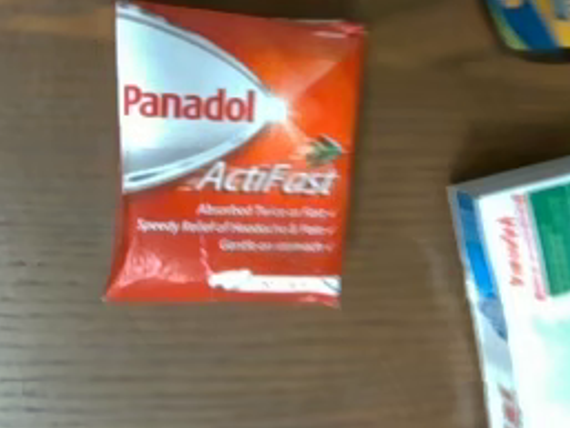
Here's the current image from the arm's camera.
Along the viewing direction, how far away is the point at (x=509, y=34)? 231 millimetres
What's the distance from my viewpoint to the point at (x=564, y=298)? 232 millimetres
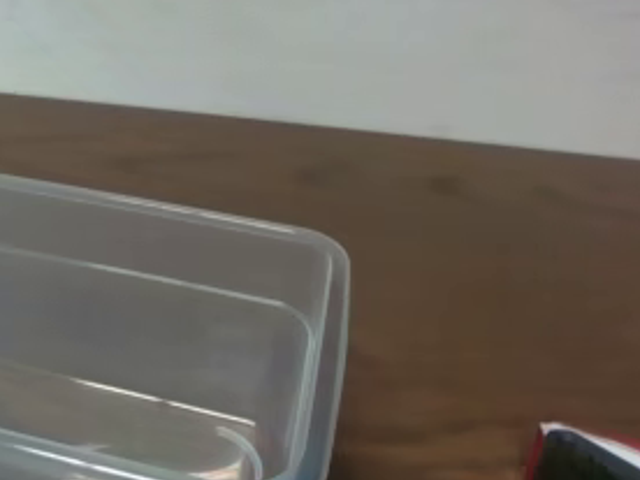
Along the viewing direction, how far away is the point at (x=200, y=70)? 587 millimetres
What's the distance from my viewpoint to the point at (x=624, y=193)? 589 millimetres
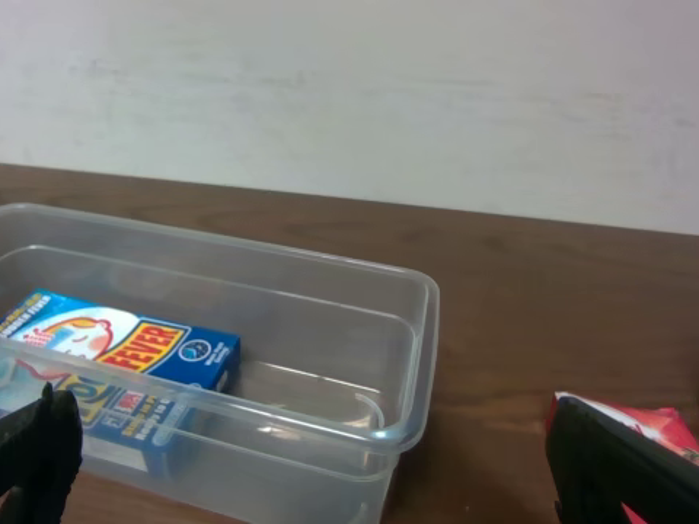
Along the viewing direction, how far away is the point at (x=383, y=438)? 185 millimetres
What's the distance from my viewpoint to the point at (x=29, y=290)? 339 millimetres
